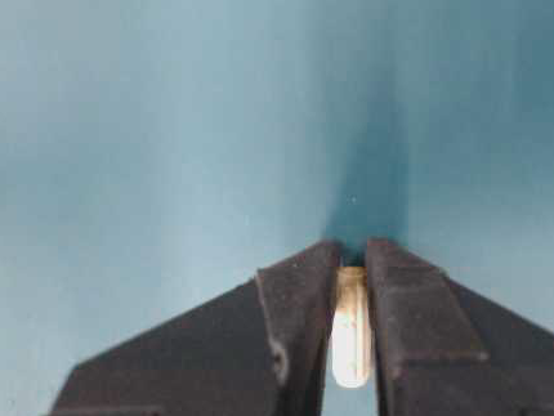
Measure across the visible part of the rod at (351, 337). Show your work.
True span ≈ 2.6 cm
Edges: (351, 265), (351, 388)
Span in the image = 388 − 265 = 123 px
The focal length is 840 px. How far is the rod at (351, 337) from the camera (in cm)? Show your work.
Distance = focal length × true span / span in the image = 840 × 2.6 / 123 = 17.8 cm
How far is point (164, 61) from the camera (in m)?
0.164
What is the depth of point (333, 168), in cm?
16.8
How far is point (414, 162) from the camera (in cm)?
16.7
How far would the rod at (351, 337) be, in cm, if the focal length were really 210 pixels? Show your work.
Distance = focal length × true span / span in the image = 210 × 2.6 / 123 = 4.4 cm
